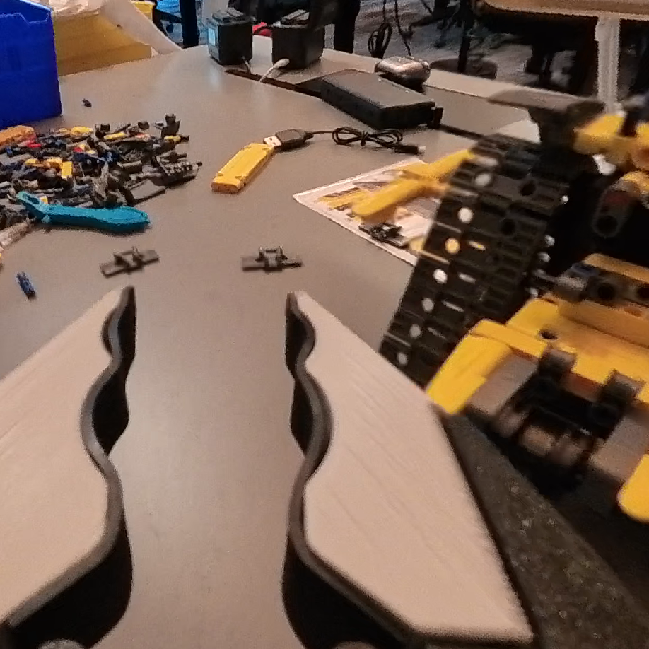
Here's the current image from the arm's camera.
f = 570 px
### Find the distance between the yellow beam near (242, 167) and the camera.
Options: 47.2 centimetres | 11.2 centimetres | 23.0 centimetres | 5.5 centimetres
47.2 centimetres

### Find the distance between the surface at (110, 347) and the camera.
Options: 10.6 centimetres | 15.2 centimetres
10.6 centimetres

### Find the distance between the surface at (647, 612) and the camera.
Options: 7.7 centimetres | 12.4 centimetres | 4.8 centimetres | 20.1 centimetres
20.1 centimetres

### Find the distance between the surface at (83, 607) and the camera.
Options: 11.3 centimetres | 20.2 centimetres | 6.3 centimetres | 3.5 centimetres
6.3 centimetres

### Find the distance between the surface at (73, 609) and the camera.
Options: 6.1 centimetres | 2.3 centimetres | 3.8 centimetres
6.1 centimetres

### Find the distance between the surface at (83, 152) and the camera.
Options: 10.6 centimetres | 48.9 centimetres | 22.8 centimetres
48.9 centimetres

